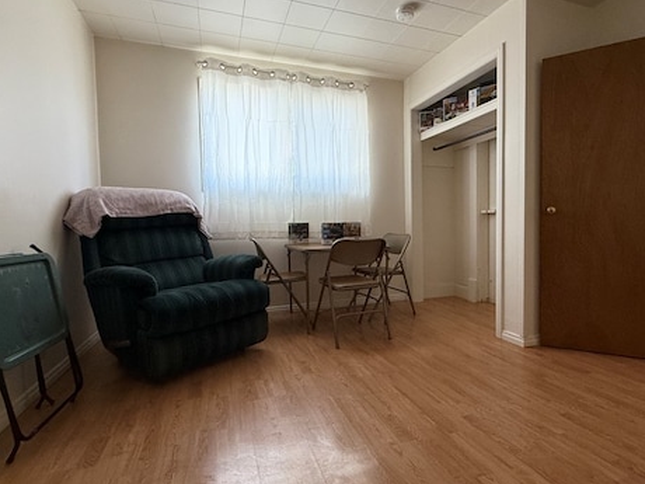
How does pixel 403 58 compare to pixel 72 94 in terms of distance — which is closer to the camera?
pixel 72 94

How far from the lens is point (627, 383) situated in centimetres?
173

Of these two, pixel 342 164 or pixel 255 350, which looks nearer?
pixel 255 350

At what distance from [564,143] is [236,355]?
8.83 feet

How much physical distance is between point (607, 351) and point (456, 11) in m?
2.67

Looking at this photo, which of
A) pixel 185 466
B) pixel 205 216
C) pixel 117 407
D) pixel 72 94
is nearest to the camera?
pixel 185 466

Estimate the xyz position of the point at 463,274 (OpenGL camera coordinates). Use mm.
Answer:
(1699, -383, -3967)

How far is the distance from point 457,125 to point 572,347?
2.09 meters

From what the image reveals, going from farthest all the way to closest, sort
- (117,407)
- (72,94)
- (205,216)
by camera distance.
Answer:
(205,216) → (72,94) → (117,407)

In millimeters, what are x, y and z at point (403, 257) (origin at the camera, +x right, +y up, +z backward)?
(874, -162, -3579)

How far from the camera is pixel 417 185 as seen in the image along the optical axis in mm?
3759

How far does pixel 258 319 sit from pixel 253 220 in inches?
47.9

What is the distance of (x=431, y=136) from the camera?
11.9ft

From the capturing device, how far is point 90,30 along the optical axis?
2988 mm

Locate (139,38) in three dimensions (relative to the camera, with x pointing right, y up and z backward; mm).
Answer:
(-1524, 1727, -3104)

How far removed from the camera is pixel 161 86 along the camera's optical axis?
3.23m

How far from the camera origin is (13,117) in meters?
1.82

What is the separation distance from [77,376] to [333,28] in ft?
9.58

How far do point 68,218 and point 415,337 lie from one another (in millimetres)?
2553

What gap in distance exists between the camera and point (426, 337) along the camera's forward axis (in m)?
2.67

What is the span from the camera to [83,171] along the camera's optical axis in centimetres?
274

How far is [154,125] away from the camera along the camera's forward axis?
3230 mm

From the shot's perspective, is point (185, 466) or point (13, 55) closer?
point (185, 466)
